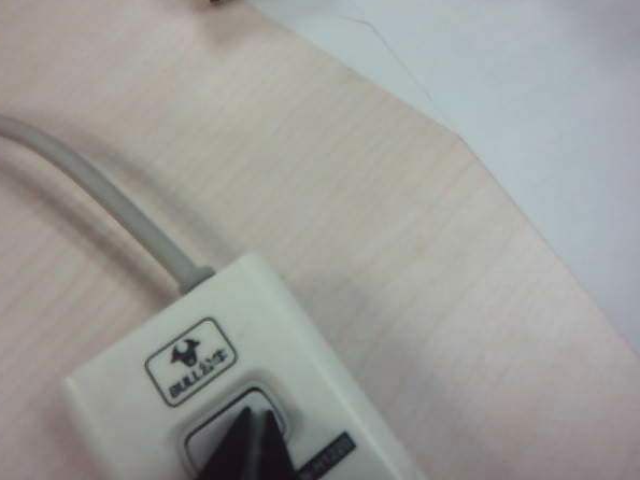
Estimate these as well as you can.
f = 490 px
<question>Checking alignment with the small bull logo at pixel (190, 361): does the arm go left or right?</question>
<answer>Left</answer>
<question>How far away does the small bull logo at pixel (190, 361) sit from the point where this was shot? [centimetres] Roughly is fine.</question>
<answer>11 cm</answer>
